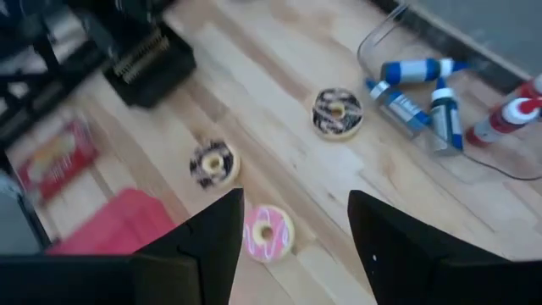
Operator: The bottle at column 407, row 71 stays where it is. Does the pink donut at column 268, row 231 need to be moved left or right to reach it?
A: right
B: left
Robot: A
Operator: State whether the chocolate donut at column 337, row 110 appears to the left or right of the gripper in the photo.
A: left
B: right
Robot: B
Operator: To reach the pink donut at column 268, row 231 in this image, which way should the chocolate donut at column 337, row 110 go vertically?
A: up
B: down
Robot: B
Operator: To get to the bottle, does the pink donut at column 268, row 231 need to travel up or down in the frame?
A: down
B: up
Robot: B
